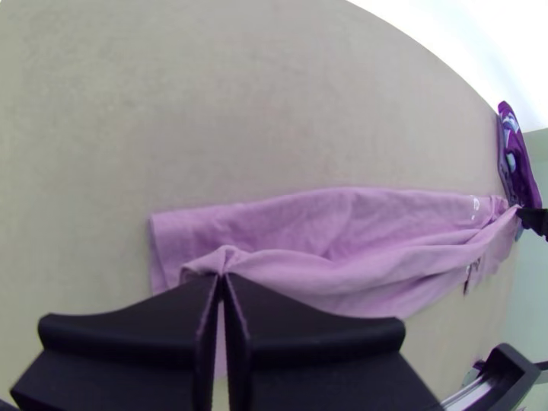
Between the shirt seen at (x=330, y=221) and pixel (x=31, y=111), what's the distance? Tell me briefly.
Roughly 25.8 cm in a straight line.
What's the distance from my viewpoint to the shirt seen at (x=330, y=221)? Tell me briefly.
Roughly 21.3 cm from the viewpoint.
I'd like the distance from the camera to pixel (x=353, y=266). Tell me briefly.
21.6 cm.
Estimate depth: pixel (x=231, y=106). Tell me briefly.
The depth is 19.1 cm.
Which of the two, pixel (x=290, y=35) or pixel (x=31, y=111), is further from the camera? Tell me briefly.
I think pixel (x=290, y=35).
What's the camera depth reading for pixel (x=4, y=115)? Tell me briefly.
Approximately 11.4 cm.
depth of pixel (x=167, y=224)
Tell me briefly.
About 16.7 cm.
